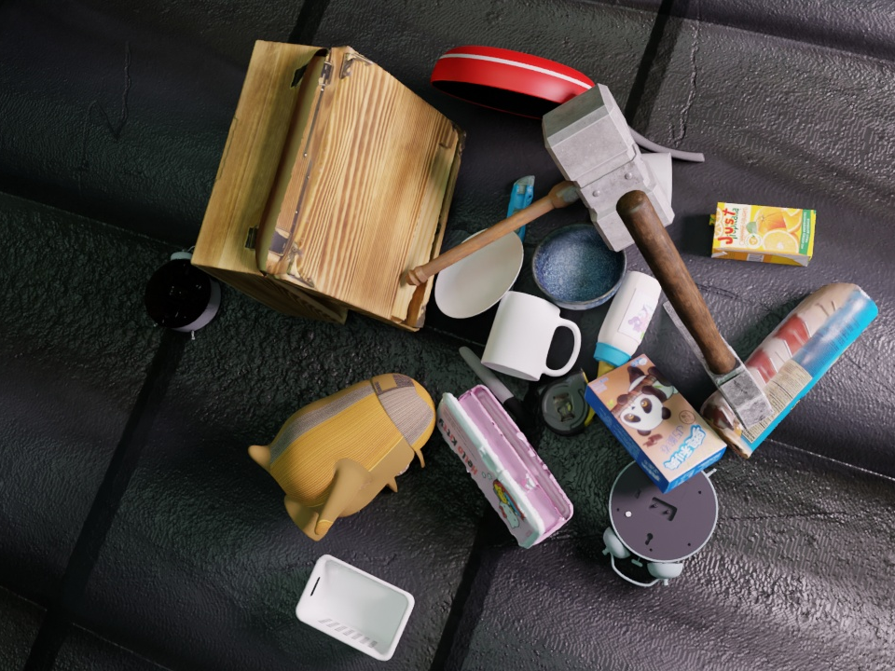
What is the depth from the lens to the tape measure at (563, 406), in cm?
103.4
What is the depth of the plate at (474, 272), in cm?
107.6
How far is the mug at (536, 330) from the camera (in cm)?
104.4
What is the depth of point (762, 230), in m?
1.022
